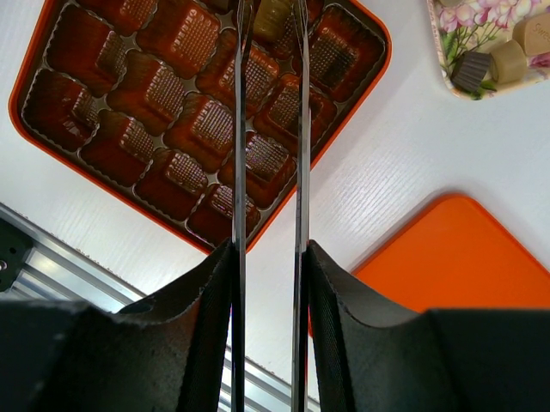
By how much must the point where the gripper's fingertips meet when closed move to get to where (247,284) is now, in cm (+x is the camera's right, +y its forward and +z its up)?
(-2.3, 15.9, -5.4)

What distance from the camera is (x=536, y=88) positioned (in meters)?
0.237

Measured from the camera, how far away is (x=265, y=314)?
1.045ft

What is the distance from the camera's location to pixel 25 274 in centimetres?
32.0

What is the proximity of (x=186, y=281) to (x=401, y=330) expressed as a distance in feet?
0.217

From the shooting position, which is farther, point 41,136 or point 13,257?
point 13,257

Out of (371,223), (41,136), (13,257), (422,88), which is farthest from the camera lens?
(13,257)

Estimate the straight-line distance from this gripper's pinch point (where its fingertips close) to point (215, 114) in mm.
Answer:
134

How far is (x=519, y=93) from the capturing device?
9.41 inches

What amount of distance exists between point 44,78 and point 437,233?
1.004 ft

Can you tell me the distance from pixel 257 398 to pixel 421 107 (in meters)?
0.324

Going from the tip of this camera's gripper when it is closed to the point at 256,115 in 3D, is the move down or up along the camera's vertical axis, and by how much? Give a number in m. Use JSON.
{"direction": "up", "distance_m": 0.084}

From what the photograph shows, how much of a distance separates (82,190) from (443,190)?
301mm

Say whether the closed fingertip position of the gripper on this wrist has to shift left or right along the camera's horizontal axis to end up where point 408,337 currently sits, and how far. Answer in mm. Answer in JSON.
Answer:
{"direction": "right", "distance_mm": 18}

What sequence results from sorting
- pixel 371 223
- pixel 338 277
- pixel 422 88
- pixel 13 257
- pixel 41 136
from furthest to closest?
pixel 13 257
pixel 371 223
pixel 422 88
pixel 41 136
pixel 338 277

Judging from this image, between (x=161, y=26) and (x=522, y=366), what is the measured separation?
25.2cm

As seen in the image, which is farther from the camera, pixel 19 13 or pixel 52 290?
pixel 52 290

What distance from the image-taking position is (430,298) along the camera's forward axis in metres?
0.298

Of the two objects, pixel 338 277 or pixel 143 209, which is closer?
pixel 338 277

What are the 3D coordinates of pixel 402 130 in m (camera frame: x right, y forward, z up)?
(0.095, 0.253, 0.057)

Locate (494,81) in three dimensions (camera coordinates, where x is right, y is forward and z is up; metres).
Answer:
(0.150, 0.229, 0.085)

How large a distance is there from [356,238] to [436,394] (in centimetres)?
25.8

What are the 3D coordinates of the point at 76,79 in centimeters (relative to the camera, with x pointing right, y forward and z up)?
(-13.2, 21.9, 8.3)

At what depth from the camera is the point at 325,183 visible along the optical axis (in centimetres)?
27.2

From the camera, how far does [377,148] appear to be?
0.851 feet

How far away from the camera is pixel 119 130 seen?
25.2 cm

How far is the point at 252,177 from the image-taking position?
257mm
